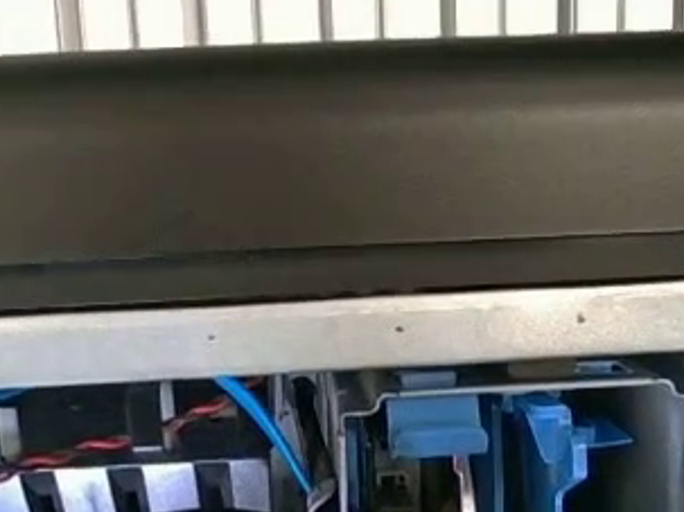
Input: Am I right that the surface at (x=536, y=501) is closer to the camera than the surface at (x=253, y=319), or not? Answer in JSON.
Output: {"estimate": false}
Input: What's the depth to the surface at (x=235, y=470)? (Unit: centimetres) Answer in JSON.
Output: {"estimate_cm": 20.7}
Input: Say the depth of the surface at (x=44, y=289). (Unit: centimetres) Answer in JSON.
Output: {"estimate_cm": 13.0}
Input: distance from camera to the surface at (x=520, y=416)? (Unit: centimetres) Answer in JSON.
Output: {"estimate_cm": 17.9}
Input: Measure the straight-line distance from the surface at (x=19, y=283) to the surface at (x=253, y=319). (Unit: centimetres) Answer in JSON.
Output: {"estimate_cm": 3.5}
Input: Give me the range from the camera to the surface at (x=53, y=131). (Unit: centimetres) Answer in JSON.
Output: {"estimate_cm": 12.9}
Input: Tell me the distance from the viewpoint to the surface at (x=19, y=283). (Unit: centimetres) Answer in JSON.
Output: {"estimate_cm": 13.0}
